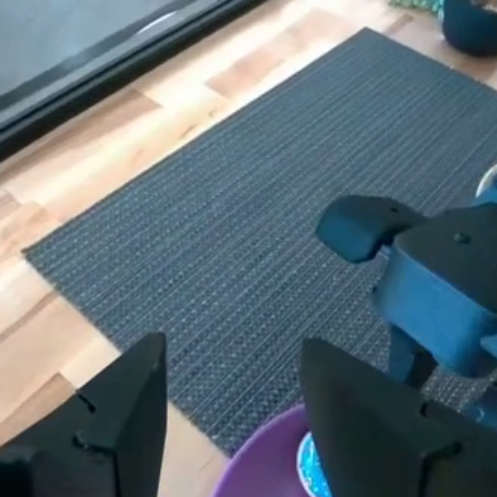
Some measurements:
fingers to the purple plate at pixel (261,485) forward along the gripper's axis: 12.5 cm
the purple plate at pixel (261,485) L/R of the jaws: right
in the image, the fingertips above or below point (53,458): above
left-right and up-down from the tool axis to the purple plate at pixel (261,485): right: 2.6 cm, down: 15.6 cm
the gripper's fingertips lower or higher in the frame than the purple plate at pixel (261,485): higher
